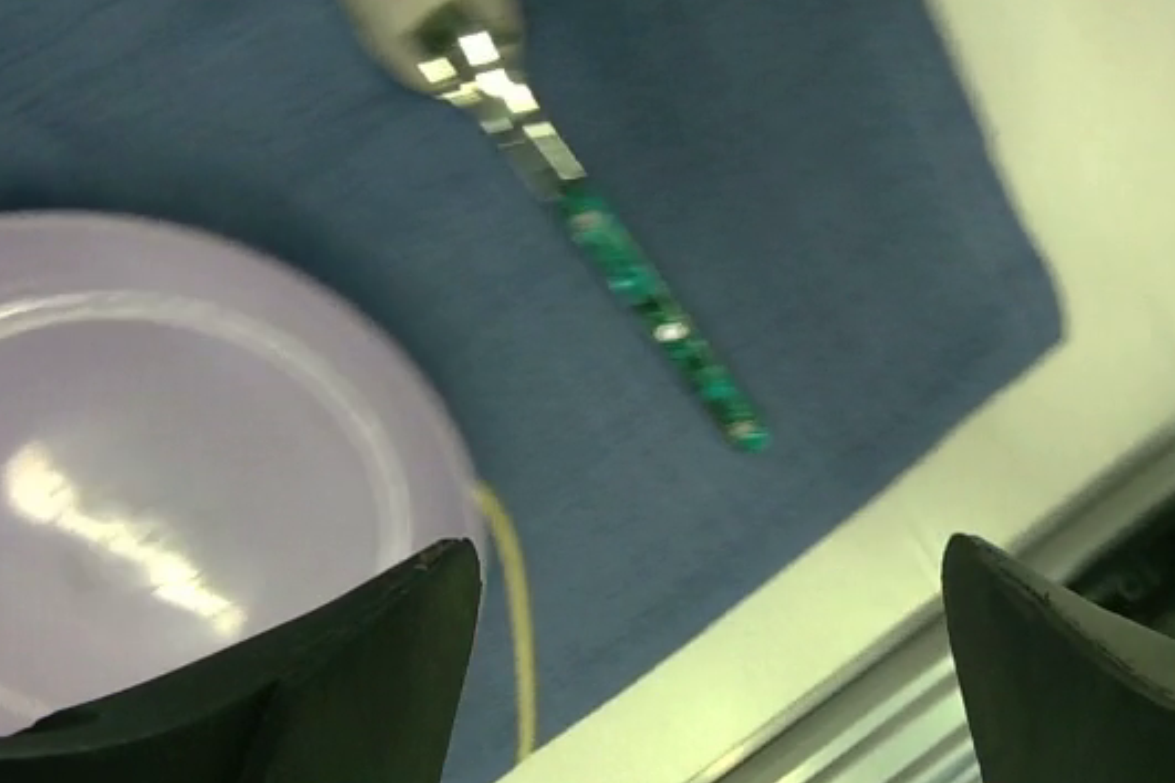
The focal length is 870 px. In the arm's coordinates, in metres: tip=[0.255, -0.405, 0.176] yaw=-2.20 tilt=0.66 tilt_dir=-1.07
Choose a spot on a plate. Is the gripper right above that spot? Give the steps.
Plate: pixel (215, 450)
Spot straight below the gripper: (566, 381)
Error right in the picture: about -0.109 m
Error up in the picture: about -0.012 m
Picture right, in the arm's axes = (cos(yaw), sin(yaw)) = (cos(-2.20), sin(-2.20)) = (-0.589, -0.808)
Picture up, in the arm's axes = (-sin(yaw), cos(yaw)) = (0.808, -0.589)
Move = error right * picture right + error up * picture up = -0.109 * (-0.589, -0.808) + (-0.012) * (0.808, -0.589) = (0.055, 0.095) m
New position = tip + move = (0.255, -0.405) + (0.055, 0.095) = (0.310, -0.310) m
Distance to move = sqrt(0.055^2 + 0.095^2) = 0.110 m
Lined up (within 0.02 m)? 0.110 >= 0.02, so no
